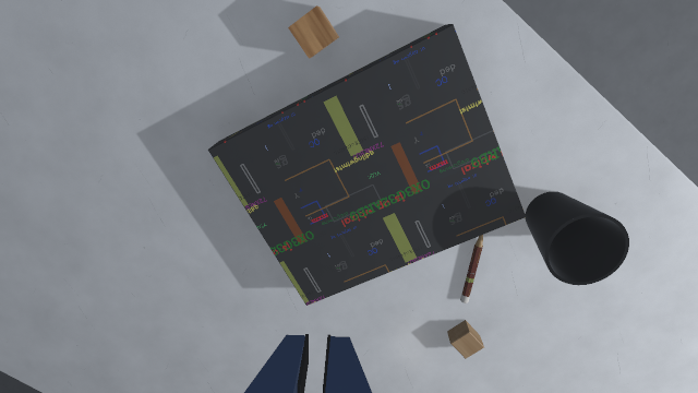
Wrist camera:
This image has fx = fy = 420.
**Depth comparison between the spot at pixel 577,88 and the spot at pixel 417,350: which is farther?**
spot at pixel 417,350

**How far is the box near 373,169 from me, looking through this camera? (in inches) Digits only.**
15

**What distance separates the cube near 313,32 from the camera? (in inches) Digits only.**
14

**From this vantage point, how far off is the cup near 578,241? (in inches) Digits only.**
16

